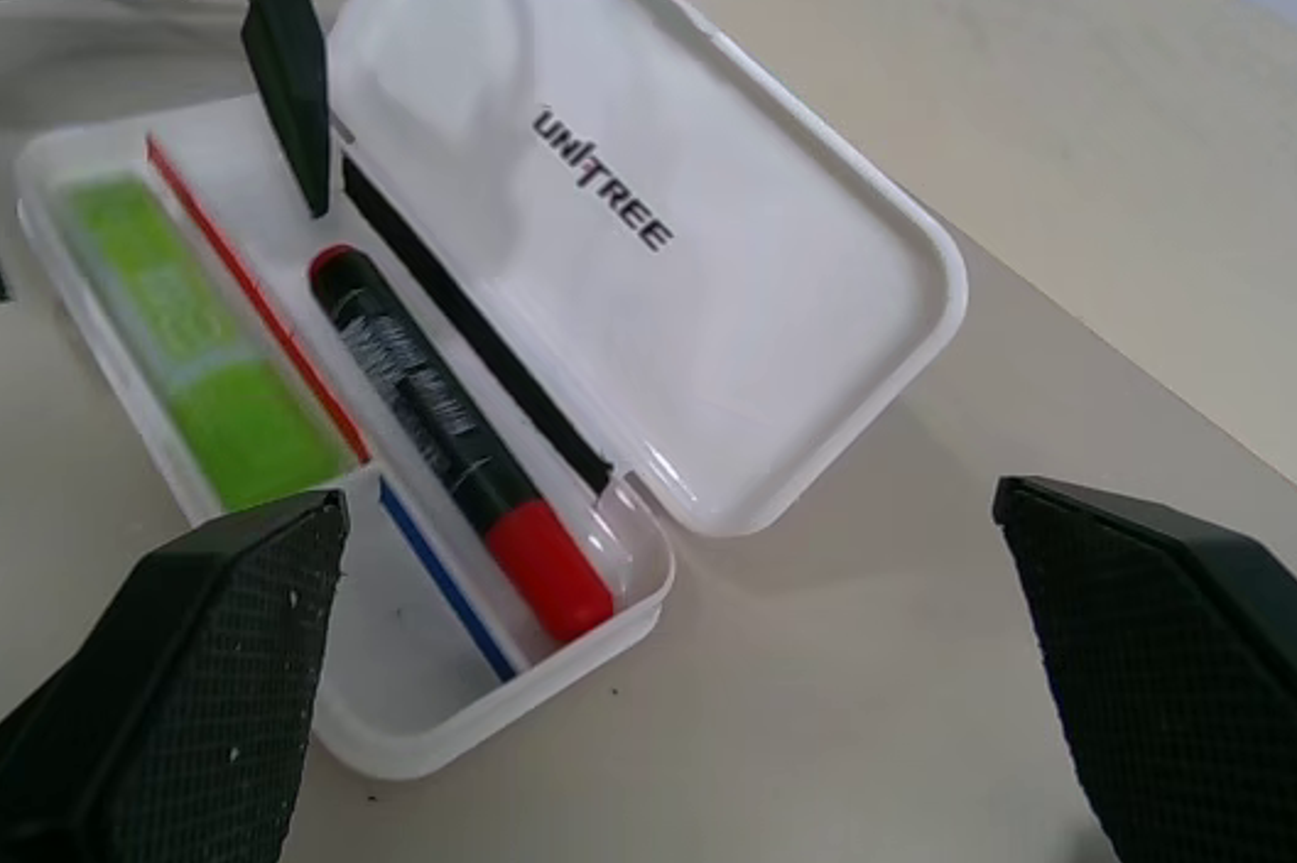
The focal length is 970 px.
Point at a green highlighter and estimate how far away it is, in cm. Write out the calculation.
Pixel: (256, 440)
Endpoints: (143, 372), (231, 313)
Span in the image = sqrt((231 - 143)^2 + (372 - 313)^2) = 106 px
Physical span: about 2.6 cm
Distance from the camera = focal length * physical span / span in the image = 970 * 2.6 / 106 = 23.8 cm
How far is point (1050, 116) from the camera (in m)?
0.439
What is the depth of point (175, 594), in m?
0.071
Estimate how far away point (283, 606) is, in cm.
8.5
